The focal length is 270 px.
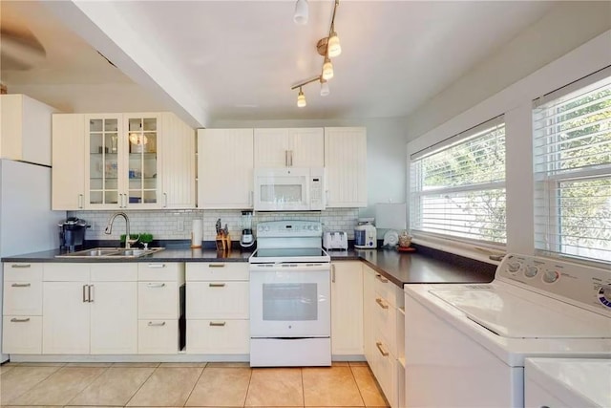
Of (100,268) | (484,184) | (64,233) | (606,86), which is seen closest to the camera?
(606,86)

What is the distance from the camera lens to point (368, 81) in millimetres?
2107

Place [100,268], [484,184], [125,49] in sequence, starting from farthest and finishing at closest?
[100,268] > [484,184] > [125,49]

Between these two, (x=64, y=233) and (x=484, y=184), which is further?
(x=64, y=233)

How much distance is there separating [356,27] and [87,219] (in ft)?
10.5

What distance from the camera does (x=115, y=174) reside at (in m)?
2.68

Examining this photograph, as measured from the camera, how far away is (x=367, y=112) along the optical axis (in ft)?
9.18

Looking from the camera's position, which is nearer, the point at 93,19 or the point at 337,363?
the point at 93,19

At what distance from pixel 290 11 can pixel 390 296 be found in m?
1.70

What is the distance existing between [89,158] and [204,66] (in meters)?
1.72

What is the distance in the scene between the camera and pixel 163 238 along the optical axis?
9.43 ft

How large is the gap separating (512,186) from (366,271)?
117 cm

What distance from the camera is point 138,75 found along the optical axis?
162 centimetres

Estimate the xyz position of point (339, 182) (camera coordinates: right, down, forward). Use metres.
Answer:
(0.34, -0.21, 2.68)

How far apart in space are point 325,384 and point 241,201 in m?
1.72

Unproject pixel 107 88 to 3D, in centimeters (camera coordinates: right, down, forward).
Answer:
(-209, -122, 280)

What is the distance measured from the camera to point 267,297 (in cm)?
220

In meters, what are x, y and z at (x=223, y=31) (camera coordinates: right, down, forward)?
(-0.45, -0.96, 1.48)

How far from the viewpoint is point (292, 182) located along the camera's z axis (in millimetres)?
2564

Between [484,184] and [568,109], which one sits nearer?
[568,109]

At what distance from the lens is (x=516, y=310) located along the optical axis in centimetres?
104

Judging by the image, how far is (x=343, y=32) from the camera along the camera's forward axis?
4.92 ft

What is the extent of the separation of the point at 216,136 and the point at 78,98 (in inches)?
61.7
